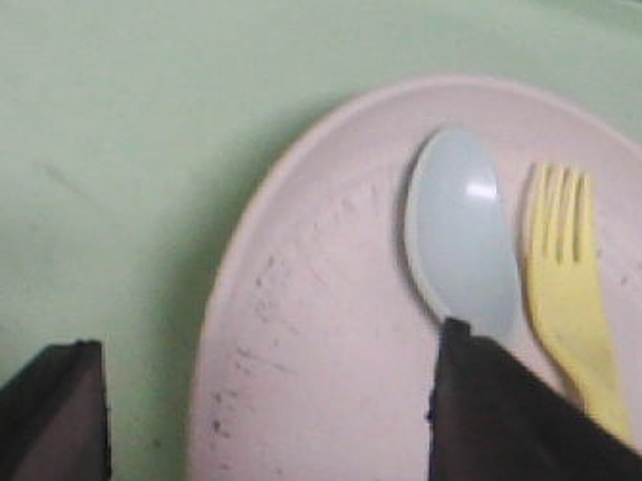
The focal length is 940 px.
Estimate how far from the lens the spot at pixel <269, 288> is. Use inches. 7.7 in
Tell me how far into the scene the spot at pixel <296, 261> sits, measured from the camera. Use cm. 20.1 cm
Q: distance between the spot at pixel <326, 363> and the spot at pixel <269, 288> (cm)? 2.0 cm
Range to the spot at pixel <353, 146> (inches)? 8.5 in
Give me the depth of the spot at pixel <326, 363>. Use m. 0.199 m
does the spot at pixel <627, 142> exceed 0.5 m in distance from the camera No
